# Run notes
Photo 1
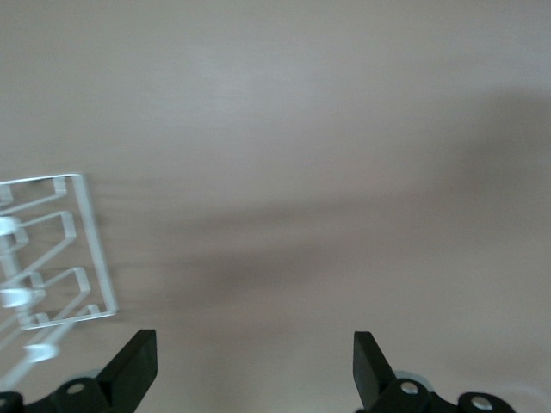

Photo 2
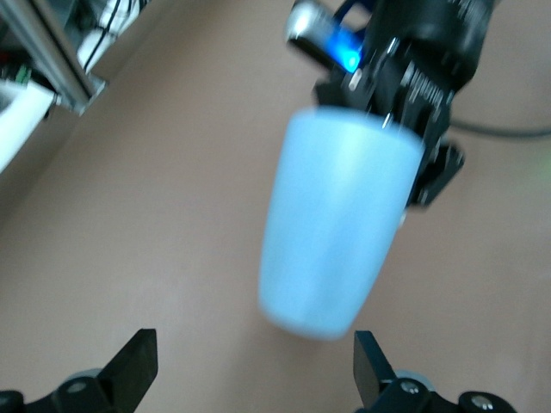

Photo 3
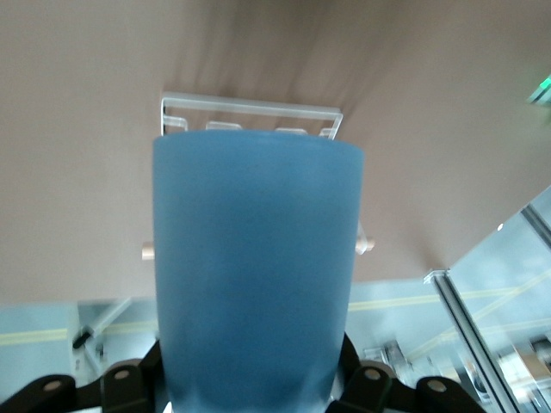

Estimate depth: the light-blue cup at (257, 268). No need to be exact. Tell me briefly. Depth: 9 cm.
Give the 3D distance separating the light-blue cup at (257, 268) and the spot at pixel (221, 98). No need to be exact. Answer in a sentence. It comes to 33 cm.
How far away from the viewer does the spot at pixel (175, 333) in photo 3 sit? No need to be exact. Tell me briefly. Roughly 10 cm from the viewpoint.
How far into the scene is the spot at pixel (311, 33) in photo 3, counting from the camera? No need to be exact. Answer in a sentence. The depth is 35 cm.
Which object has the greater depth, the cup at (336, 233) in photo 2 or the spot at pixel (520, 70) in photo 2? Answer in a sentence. The spot at pixel (520, 70) in photo 2 is the farther one.
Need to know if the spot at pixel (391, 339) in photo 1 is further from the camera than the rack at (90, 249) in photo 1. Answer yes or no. Yes.
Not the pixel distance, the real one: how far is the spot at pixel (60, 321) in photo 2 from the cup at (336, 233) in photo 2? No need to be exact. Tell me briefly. Roughly 47 cm in a straight line.
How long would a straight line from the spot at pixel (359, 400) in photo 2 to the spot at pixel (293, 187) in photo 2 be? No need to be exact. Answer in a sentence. My estimate is 45 cm.
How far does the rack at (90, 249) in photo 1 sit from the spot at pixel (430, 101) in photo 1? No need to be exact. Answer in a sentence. It comes to 57 cm.
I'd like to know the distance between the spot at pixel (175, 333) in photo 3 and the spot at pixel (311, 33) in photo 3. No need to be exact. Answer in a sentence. My estimate is 34 cm.
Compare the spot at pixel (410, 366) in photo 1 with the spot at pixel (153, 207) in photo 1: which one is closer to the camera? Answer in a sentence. The closer one is the spot at pixel (153, 207) in photo 1.
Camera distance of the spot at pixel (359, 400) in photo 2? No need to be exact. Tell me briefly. Around 50 cm.
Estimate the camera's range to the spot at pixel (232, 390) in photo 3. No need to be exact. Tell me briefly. Somewhere near 10 cm.
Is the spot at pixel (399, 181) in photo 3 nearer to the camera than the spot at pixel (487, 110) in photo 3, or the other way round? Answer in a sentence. The spot at pixel (487, 110) in photo 3 is closest.
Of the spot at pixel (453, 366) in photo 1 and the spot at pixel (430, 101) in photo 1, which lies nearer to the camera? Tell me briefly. the spot at pixel (430, 101) in photo 1
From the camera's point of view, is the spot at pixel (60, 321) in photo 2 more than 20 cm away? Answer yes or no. Yes.
